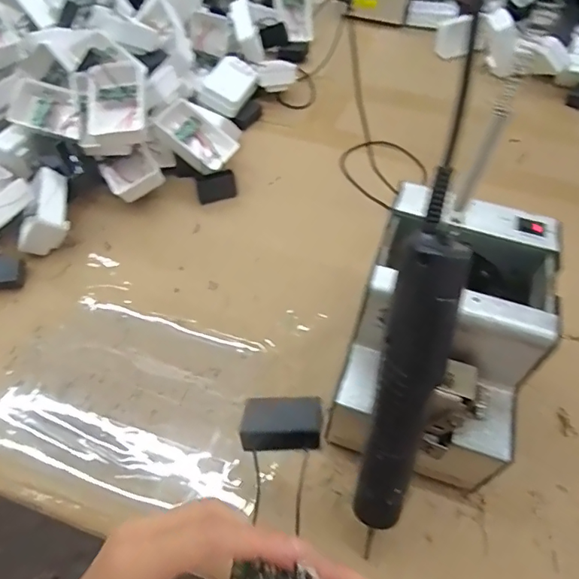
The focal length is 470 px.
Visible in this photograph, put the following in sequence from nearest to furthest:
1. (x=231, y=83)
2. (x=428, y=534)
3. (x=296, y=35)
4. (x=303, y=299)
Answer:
(x=428, y=534)
(x=303, y=299)
(x=231, y=83)
(x=296, y=35)

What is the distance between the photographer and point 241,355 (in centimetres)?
44.5

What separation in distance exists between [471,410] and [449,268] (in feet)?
0.43

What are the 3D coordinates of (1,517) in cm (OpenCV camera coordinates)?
(-61.8, 49.0, 100.9)

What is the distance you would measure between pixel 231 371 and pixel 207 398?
0.03m

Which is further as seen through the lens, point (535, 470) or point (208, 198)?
point (208, 198)

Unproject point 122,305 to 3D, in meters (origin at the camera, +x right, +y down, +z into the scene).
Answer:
(-0.166, 0.016, 0.467)

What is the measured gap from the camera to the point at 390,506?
0.31m

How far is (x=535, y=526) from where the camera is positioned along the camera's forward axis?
36.5 cm

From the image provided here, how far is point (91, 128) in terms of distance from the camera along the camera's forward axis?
50.7 cm

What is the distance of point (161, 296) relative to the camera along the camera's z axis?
48.0 centimetres

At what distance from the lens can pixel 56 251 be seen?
51.1cm

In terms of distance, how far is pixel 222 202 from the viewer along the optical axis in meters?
0.57

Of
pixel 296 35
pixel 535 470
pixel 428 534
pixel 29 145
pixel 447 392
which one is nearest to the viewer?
pixel 447 392

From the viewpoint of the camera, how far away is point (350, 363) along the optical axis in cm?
35.1

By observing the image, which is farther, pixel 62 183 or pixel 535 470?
pixel 62 183

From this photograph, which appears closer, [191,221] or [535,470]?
[535,470]

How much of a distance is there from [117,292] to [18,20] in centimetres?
39.5

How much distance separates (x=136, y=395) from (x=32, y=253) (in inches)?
8.24

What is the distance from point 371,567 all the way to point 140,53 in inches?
25.13

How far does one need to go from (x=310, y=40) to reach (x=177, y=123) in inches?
14.74

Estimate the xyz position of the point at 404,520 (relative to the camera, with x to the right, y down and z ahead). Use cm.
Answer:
(8.8, 17.6, 35.7)

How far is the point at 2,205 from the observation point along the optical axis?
19.64 inches
